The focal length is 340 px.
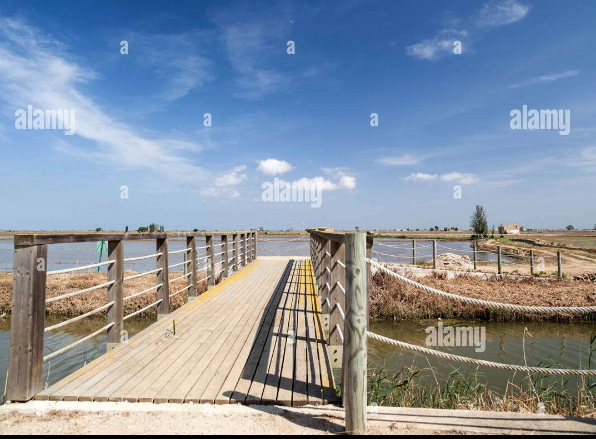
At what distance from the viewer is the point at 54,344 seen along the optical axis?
272 inches

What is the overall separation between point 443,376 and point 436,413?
136 inches

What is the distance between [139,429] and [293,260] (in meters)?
12.4

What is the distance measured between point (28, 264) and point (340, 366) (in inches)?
116

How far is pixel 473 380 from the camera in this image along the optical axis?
507cm

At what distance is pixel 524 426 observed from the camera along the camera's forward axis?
7.01 ft

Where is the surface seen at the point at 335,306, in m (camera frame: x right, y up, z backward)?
(0.35, -0.82, -3.17)

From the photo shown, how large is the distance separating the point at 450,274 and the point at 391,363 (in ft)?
23.7

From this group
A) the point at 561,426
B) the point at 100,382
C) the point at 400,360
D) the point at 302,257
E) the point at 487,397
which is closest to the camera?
the point at 561,426

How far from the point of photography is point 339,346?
353 centimetres

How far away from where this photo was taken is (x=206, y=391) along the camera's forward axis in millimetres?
2533

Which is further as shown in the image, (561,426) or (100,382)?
(100,382)

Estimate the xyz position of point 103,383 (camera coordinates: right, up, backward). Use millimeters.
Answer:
(-1550, -1302, -2649)

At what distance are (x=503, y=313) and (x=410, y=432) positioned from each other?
874 cm

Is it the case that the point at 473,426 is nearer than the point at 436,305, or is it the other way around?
the point at 473,426

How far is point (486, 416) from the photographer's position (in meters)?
2.28

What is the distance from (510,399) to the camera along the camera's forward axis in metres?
3.31

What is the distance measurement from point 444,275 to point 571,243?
3160 centimetres

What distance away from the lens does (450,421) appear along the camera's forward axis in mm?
2192

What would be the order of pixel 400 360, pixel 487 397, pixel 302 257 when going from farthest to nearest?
pixel 302 257 > pixel 400 360 > pixel 487 397

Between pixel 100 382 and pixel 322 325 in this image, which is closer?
pixel 100 382

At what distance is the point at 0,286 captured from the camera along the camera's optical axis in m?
10.2

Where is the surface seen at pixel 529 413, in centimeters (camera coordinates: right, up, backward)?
(157, -132, -233)
